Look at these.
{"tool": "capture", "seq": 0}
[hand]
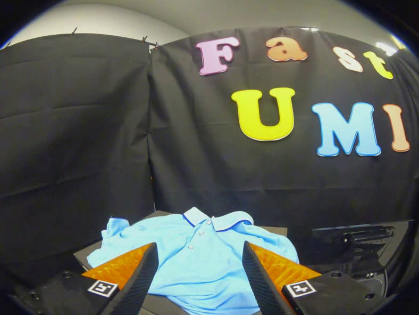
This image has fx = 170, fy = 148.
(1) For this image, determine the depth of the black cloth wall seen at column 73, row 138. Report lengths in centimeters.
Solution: 60
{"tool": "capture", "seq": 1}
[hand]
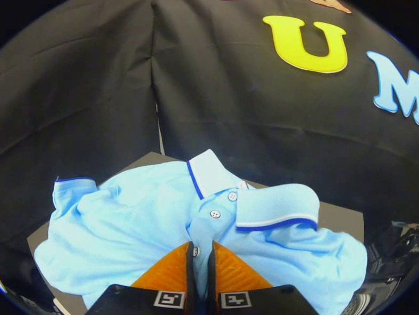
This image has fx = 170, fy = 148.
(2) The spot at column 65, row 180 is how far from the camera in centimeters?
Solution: 16
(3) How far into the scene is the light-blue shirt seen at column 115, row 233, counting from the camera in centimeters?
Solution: 14
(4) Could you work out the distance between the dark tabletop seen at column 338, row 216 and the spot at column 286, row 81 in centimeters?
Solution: 57
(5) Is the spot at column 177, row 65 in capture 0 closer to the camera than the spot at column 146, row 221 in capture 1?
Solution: no
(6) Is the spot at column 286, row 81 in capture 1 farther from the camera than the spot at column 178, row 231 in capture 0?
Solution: yes
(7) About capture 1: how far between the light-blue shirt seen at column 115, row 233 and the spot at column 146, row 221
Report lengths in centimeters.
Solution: 4
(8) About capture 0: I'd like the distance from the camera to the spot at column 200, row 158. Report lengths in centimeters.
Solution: 89
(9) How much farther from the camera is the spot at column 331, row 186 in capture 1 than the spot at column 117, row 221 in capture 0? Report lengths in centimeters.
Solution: 30
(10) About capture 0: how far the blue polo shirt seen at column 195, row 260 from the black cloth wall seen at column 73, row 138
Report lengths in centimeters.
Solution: 75
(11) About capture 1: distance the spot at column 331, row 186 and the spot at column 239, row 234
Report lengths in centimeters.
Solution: 69
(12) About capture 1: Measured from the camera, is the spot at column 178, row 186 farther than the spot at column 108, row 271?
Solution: yes
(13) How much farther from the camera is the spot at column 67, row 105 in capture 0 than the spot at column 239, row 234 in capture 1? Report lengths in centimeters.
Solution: 42
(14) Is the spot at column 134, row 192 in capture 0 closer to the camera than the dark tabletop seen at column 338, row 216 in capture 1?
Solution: no
